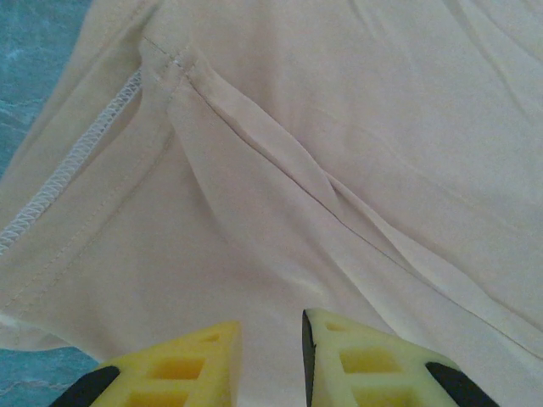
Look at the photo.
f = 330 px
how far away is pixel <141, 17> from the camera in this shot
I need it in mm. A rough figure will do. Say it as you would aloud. One hundred thirty-five millimetres
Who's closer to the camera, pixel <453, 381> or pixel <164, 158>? Pixel <453, 381>
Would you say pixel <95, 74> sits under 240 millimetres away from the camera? Yes
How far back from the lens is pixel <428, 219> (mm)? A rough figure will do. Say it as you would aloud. One hundred sixty-nine millimetres
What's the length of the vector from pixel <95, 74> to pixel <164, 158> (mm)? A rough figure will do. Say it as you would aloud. Forty-two millimetres
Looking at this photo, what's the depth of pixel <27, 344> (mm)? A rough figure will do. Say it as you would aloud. One hundred thirty-nine millimetres
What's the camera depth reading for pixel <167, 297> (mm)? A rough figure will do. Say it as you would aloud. One hundred forty-eight millimetres
